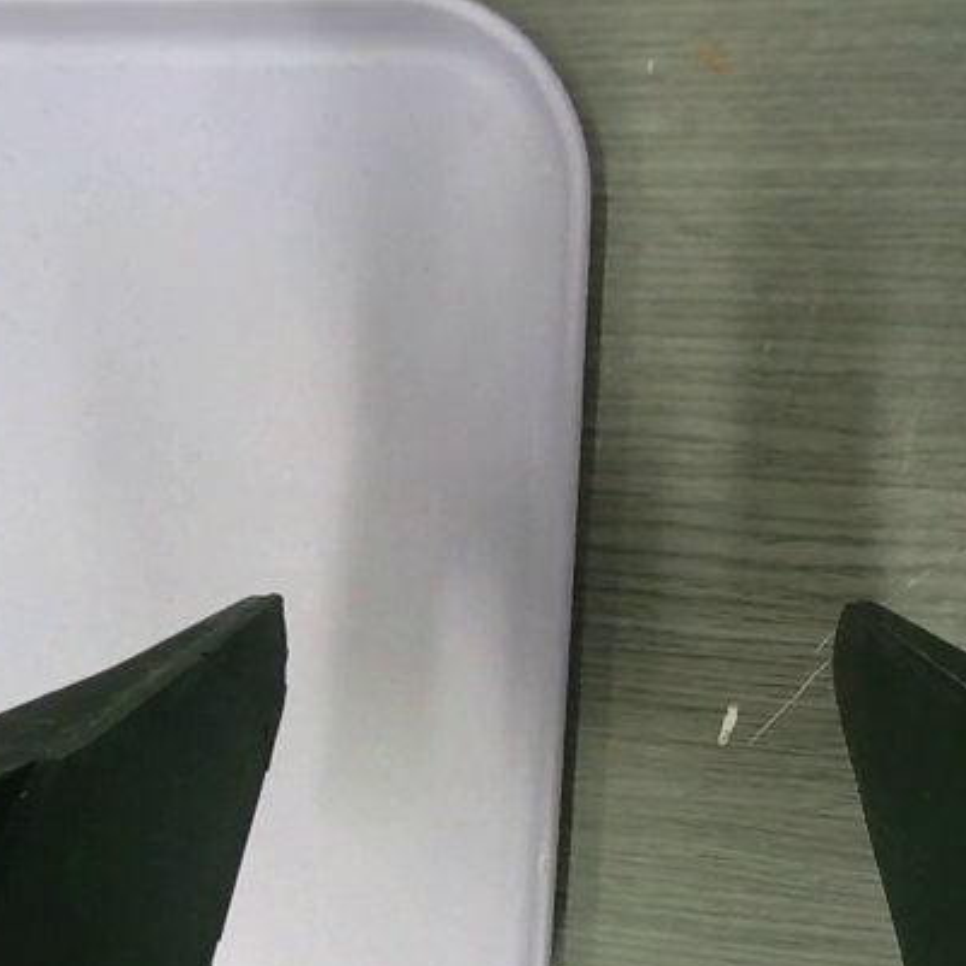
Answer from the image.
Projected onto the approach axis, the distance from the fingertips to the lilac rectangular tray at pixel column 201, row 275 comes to 0.07 metres.
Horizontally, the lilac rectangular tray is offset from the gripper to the left.
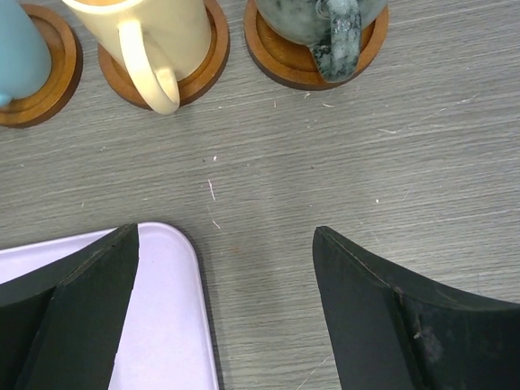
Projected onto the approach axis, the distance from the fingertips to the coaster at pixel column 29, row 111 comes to 0.16 metres.
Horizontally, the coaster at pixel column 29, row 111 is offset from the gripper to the left.
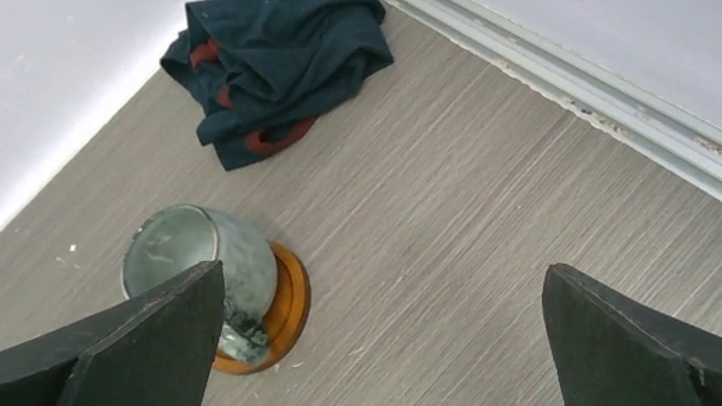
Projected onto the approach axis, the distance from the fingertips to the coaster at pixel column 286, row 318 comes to 0.12 metres.
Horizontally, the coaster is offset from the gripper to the left.
